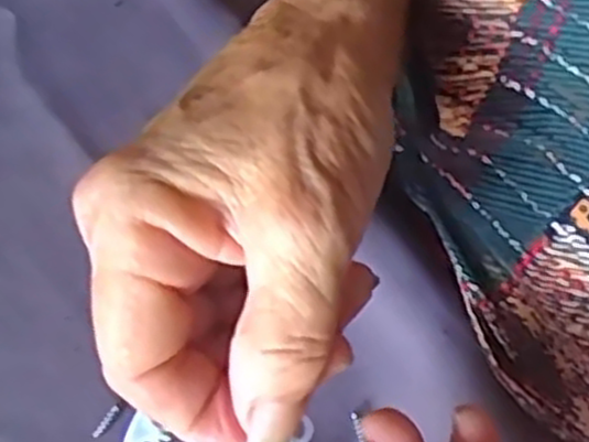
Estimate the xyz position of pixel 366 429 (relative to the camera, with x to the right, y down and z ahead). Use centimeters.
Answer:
(1.8, 5.3, 21.2)

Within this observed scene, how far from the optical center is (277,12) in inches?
8.20

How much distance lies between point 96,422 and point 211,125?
0.124m

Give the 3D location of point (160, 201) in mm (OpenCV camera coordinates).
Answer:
(-30, -4, 187)

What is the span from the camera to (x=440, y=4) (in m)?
0.228

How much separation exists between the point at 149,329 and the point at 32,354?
10.3 cm

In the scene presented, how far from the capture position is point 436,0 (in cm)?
22.8

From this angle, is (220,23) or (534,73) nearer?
(534,73)

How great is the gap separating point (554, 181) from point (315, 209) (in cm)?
9.0

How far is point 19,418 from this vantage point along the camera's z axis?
0.269m

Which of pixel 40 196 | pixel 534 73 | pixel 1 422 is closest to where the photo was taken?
pixel 534 73

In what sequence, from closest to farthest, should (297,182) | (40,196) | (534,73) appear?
1. (297,182)
2. (534,73)
3. (40,196)

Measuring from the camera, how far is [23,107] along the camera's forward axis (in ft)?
1.020

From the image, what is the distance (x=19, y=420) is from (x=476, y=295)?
0.152 meters

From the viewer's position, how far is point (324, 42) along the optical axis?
19.9 cm

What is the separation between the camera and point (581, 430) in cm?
24.5

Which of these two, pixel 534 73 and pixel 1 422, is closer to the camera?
pixel 534 73

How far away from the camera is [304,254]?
0.597 ft

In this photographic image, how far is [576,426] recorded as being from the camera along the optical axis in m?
0.247

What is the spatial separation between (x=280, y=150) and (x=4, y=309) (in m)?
0.143

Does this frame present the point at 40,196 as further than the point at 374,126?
Yes

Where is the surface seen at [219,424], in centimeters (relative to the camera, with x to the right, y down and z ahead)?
(-1.8, 4.9, 20.0)

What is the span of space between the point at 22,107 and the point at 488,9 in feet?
0.582
